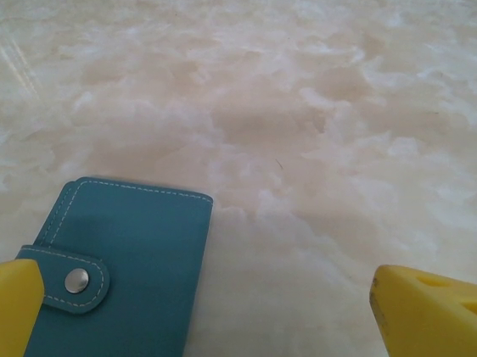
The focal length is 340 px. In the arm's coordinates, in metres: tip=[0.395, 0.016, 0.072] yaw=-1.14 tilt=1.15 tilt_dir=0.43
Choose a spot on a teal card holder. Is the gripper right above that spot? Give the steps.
Teal card holder: pixel (134, 237)
Going straight down, the gripper lands at: (205, 330)
Error right in the image ≈ -0.032 m
Error up in the image ≈ 0.035 m
Image right, in the arm's axes = (cos(yaw), sin(yaw)) = (cos(-1.14), sin(-1.14)) = (0.418, -0.909)
Image up, in the arm's axes = (-sin(yaw), cos(yaw)) = (0.909, 0.418)
Move = error right · image right + error up · image up = -0.032 · (0.418, -0.909) + 0.035 · (0.909, 0.418) = (0.018, 0.044) m
Goal = tip + move = (0.395, 0.016) + (0.018, 0.044) = (0.413, 0.060) m
Distance to move = √(0.018² + 0.044²) = 0.048 m
Lined up (within 0.02 m)? 0.048 ≥ 0.02, so no
